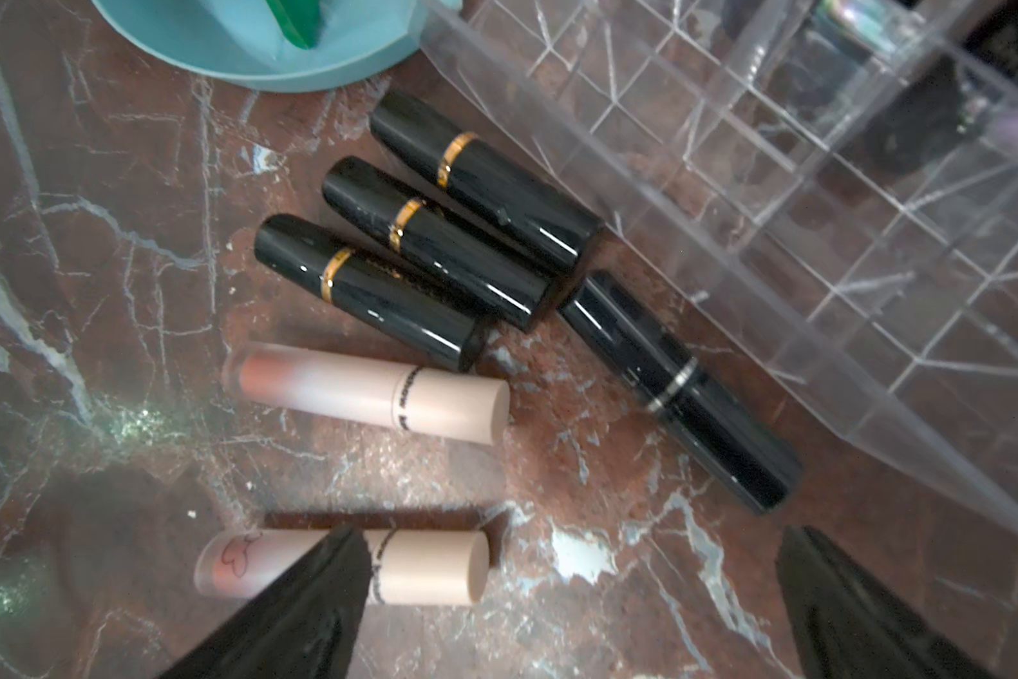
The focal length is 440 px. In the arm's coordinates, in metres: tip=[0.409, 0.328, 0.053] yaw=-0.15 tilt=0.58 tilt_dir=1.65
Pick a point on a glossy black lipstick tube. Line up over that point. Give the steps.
Glossy black lipstick tube: pixel (738, 449)
Spot straight below the gripper: (593, 482)
Gap right in the image ≈ 0.039 m
Gap up in the image ≈ 0.015 m
Image right, in the arm's axes = (cos(yaw), sin(yaw)) = (cos(-0.15), sin(-0.15)) = (0.989, -0.149)
Image up, in the arm's axes = (-sin(yaw), cos(yaw)) = (0.149, 0.989)
Move = gap right · image right + gap up · image up = 0.039 · (0.989, -0.149) + 0.015 · (0.149, 0.989) = (0.041, 0.009) m
Target = tip + move = (0.409, 0.328) + (0.041, 0.009) = (0.450, 0.337) m
Length of the move = √(0.041² + 0.009²) = 0.042 m
Already lined up (within 0.02 m)? 0.042 ≥ 0.02, so no
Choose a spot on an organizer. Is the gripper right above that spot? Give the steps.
Organizer: pixel (970, 304)
Spot straight below the gripper: (593, 482)
Gap right in the image ≈ 0.107 m
Gap up in the image ≈ 0.052 m
Image right, in the arm's axes = (cos(yaw), sin(yaw)) = (cos(-0.15), sin(-0.15)) = (0.989, -0.149)
Image up, in the arm's axes = (-sin(yaw), cos(yaw)) = (0.149, 0.989)
Move = gap right · image right + gap up · image up = 0.107 · (0.989, -0.149) + 0.052 · (0.149, 0.989) = (0.114, 0.035) m
Target = tip + move = (0.409, 0.328) + (0.114, 0.035) = (0.523, 0.363) m
Length of the move = √(0.114² + 0.035²) = 0.119 m
Lined up (within 0.02 m)? 0.119 ≥ 0.02, so no
